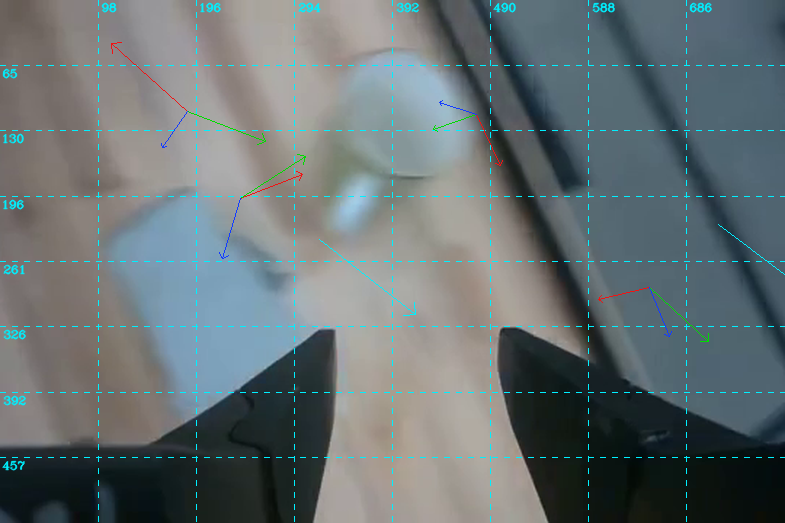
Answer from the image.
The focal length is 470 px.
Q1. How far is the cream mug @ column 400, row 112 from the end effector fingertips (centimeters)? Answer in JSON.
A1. {"answer_cm": 24.0}

